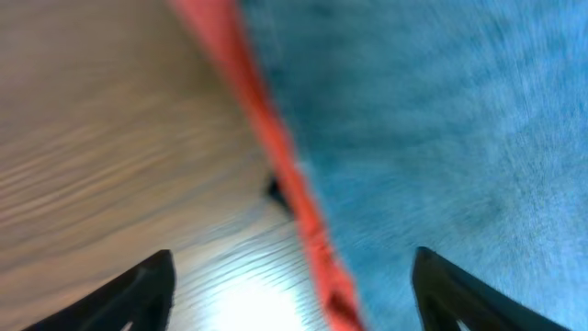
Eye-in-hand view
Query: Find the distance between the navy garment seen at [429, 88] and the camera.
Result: 16 cm
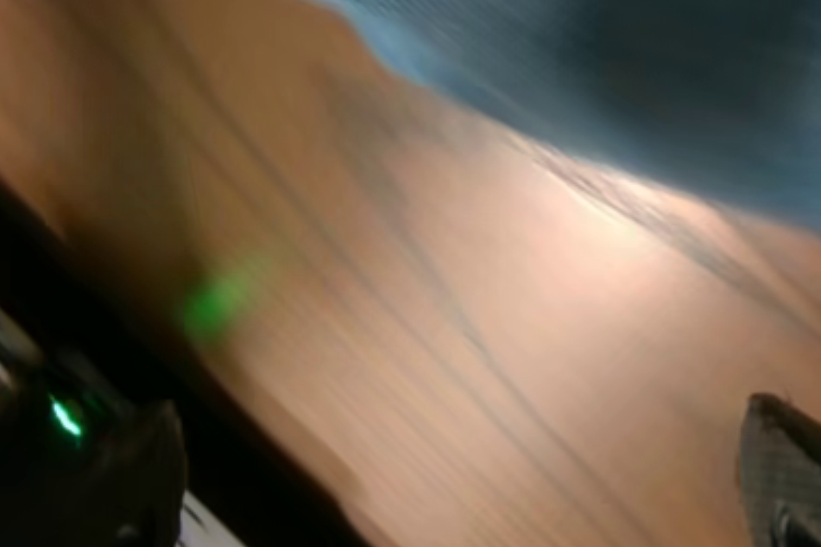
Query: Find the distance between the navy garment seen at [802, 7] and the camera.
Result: 10 cm
